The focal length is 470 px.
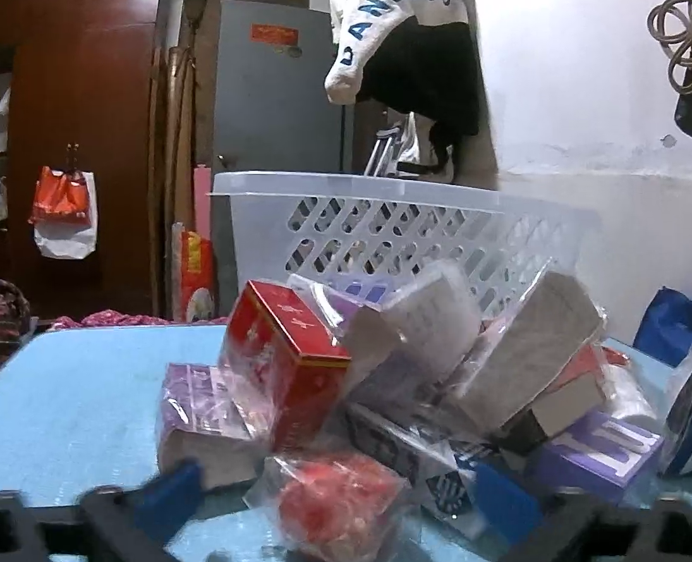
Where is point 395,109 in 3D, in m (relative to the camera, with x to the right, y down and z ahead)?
(0.146, -0.515, 1.333)

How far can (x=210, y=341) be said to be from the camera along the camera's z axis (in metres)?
0.358

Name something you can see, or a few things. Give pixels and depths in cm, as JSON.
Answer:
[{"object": "blue table", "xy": [71, 387], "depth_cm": 25.8}, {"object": "red box", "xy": [291, 363], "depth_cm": 16.2}, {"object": "white perforated basket", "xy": [399, 223], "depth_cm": 29.2}, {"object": "purple box", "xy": [598, 454], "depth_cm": 14.8}]

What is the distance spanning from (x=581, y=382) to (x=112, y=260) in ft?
7.782

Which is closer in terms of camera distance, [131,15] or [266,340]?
[266,340]

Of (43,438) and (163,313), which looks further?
(163,313)

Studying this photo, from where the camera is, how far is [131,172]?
2.137 m

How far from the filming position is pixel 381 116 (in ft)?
8.061

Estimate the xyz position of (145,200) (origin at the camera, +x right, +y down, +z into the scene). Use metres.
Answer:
(-0.989, -0.431, 2.186)

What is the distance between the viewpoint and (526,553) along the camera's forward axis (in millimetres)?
67

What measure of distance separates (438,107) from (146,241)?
1581mm

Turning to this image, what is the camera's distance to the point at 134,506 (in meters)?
0.087

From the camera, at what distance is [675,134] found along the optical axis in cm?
71.6

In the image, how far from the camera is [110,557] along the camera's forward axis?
2.63 inches

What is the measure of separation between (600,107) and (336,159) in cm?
201.9

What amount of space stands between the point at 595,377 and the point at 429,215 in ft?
0.490

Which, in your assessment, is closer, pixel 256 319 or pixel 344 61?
pixel 256 319

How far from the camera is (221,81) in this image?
247.7 centimetres
